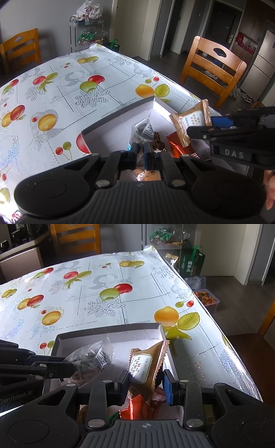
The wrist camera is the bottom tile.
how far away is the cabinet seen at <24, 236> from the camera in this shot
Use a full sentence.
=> Looking through the camera, the cabinet seen at <24, 236> is about 95.4 centimeters away.
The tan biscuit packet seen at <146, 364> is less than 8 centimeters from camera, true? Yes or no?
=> No.
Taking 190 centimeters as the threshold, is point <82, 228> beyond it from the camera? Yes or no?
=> No.
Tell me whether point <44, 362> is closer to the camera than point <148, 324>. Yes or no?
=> Yes.
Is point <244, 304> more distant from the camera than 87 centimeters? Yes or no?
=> Yes.
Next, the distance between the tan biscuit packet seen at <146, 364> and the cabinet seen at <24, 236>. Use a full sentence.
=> From the tan biscuit packet seen at <146, 364> to the cabinet seen at <24, 236> it is 150.9 centimeters.
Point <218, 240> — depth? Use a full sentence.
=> From the lens, point <218, 240> is about 160.2 centimeters away.
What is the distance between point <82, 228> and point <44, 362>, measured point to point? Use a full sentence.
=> As the crow flies, point <82, 228> to point <44, 362> is 143.0 centimeters.
